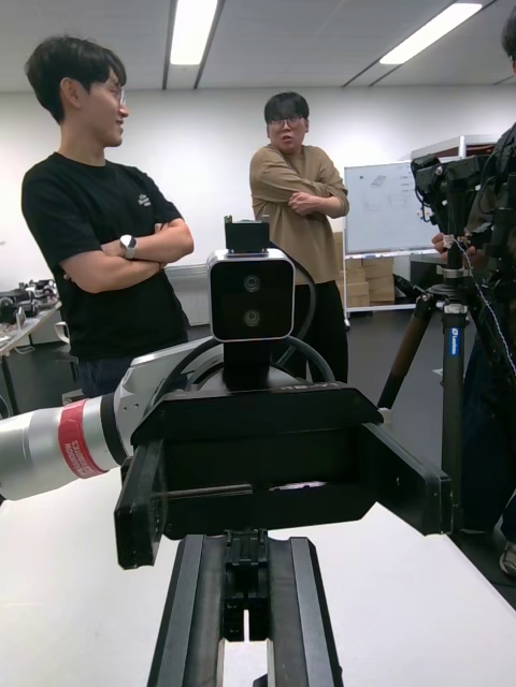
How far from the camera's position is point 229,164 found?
4.593 m

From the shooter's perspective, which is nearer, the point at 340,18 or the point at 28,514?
the point at 28,514

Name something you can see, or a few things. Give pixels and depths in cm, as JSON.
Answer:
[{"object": "plug", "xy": [246, 585], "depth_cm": 9.1}]

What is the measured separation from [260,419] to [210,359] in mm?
117

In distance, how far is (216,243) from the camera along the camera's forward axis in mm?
4713

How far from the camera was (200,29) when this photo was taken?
335.7 cm

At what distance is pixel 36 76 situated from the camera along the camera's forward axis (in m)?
0.967

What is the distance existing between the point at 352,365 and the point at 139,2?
3141mm

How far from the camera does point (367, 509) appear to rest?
20.6 cm

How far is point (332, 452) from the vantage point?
20.4 cm

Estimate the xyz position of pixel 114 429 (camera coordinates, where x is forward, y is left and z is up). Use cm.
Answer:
(36.1, 11.8, -7.3)

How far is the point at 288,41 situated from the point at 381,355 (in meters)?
2.923

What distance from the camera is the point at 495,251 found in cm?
80.9

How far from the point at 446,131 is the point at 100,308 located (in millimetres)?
5352

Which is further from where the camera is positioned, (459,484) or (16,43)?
(16,43)

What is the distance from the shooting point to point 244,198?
15.341 feet

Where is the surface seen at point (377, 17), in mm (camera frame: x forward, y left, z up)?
(3501, -1054, 2747)

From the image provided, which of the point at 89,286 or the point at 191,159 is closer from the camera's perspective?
the point at 89,286
